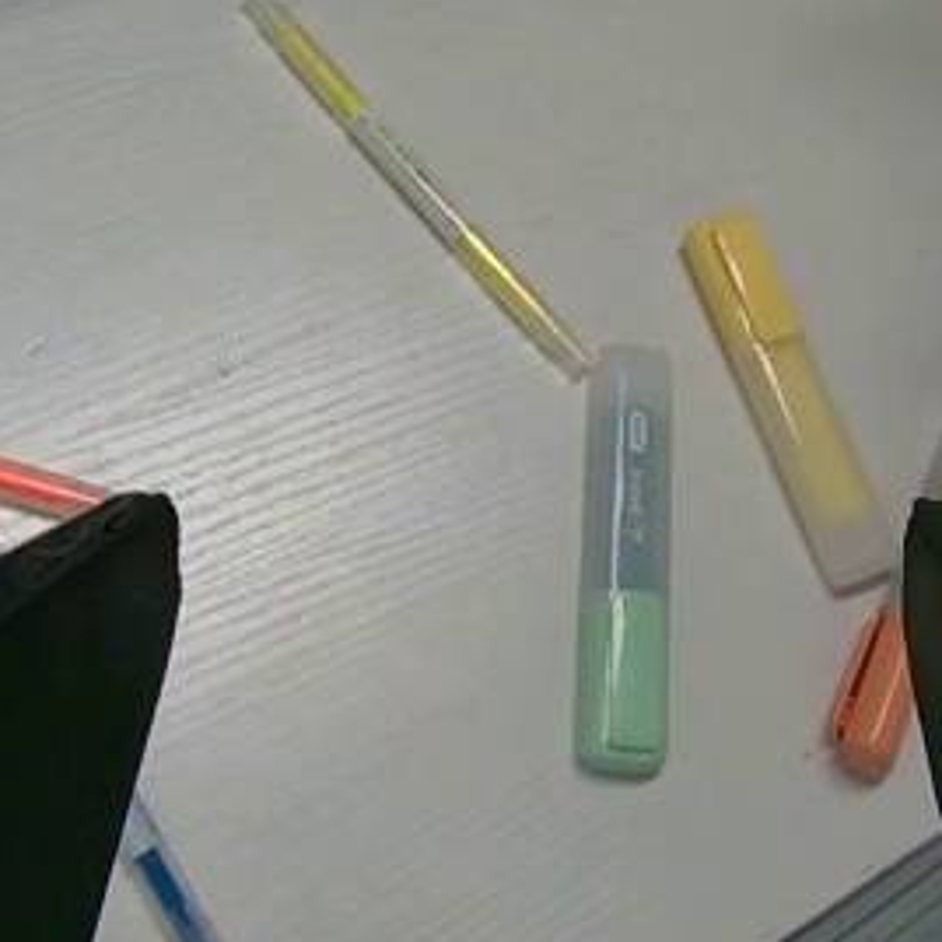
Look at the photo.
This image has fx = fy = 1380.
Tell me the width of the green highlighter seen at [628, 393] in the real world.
approximately 0.023 m
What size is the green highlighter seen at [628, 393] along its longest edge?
approximately 0.118 m
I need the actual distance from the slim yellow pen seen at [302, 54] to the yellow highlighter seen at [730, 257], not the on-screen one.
approximately 0.142 m
